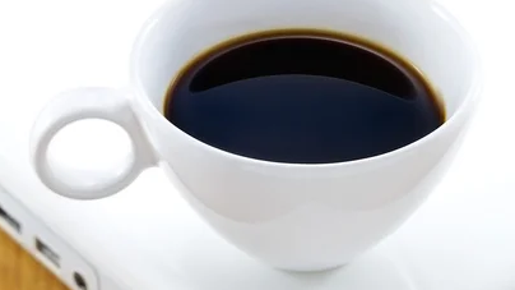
measured depth of the cup rim at (255, 162) = 20.3 inches
the cup handle at (82, 111) est. width = 1.2 inches
the black coffee at (302, 97) major axis length = 2.7 inches
d(the white ceramic cup at (260, 187), the cup rim at (255, 162)) = 0.3 inches
